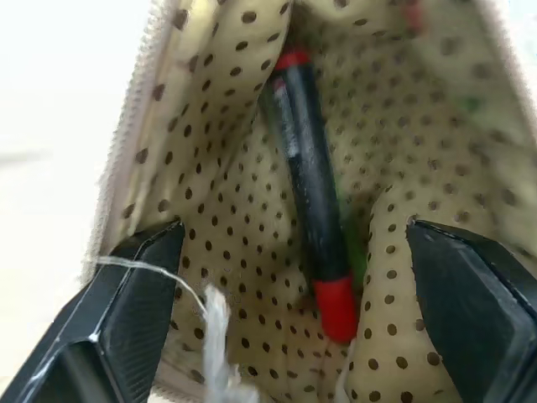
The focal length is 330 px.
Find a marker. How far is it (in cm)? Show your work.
Pixel: (310, 193)
Opposite edges: (295, 200), (335, 192)
Span in pixels = sqrt((335 - 295)^2 + (200 - 192)^2) = 41 px
Real span: about 1.9 cm
Depth = focal length * real span / span in pixels = 330 * 1.9 / 41 = 15.3 cm
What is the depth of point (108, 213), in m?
0.074
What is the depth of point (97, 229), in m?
0.074
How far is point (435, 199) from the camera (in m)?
0.114
